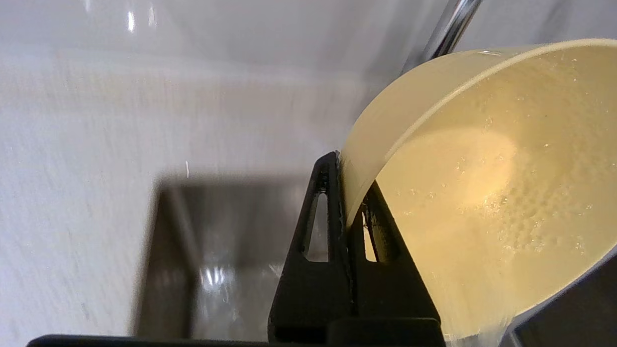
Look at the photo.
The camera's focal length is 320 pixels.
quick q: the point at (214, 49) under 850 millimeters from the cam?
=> yes
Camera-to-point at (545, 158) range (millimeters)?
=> approx. 150 millimeters
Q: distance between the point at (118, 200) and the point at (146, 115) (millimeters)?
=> approx. 113 millimeters
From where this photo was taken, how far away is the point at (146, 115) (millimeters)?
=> approx. 361 millimeters
